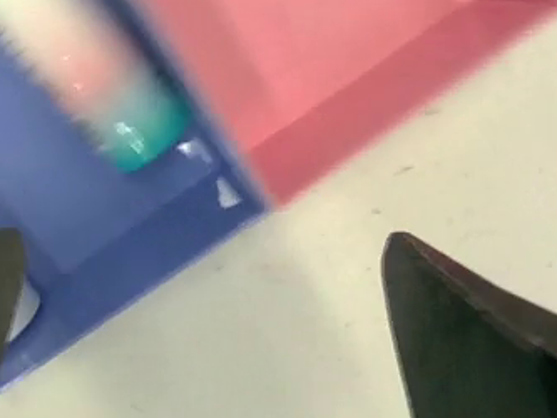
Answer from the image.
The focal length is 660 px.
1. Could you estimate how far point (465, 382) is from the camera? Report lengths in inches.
Roughly 4.0 inches
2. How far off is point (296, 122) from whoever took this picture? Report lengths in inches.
Roughly 13.8 inches
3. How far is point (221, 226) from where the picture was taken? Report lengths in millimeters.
Roughly 294 millimeters
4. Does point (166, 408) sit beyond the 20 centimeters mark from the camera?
Yes
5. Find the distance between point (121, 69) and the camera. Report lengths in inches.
Roughly 10.8 inches
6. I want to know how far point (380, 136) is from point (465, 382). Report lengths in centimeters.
Roughly 20.2 centimeters
